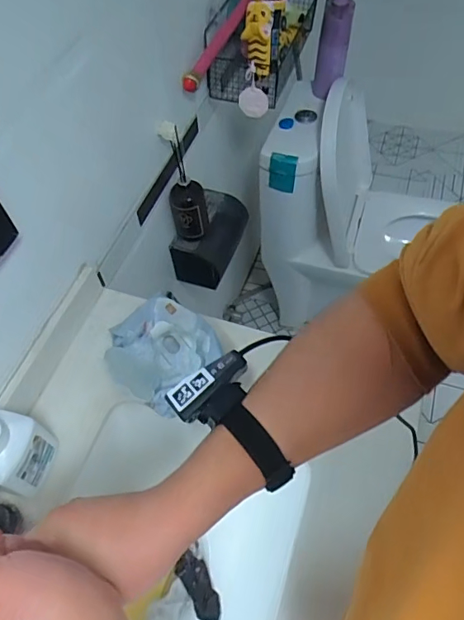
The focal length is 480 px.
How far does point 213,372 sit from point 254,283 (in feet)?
5.55

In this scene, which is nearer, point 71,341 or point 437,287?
point 437,287

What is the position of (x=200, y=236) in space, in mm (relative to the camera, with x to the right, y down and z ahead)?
(-74, -170, 1114)

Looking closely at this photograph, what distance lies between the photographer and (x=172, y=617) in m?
0.68

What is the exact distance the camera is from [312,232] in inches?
57.28

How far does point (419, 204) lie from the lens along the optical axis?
159.8 centimetres

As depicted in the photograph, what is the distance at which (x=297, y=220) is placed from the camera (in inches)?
55.51

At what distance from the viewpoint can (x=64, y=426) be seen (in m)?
0.73

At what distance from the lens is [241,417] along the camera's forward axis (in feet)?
1.22

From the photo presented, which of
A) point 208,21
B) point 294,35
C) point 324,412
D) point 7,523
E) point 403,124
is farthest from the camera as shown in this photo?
point 403,124

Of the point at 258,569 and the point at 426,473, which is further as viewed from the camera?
the point at 258,569

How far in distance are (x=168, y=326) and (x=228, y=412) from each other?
35.8 cm

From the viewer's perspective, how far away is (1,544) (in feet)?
1.01

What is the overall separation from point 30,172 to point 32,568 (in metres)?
1.24

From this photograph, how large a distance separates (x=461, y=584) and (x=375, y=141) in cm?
257.5

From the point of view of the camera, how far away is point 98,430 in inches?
29.42

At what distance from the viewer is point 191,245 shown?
1.12m

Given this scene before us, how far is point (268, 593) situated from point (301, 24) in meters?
1.22

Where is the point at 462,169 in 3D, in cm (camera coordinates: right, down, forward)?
(113.5, -68.8, 236.9)

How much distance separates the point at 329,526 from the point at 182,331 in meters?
0.34

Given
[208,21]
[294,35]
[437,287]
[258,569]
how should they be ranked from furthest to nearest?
1. [294,35]
2. [208,21]
3. [258,569]
4. [437,287]

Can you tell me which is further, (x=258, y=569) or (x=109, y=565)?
(x=258, y=569)

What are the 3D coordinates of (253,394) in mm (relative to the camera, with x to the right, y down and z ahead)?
(17, 68, 384)
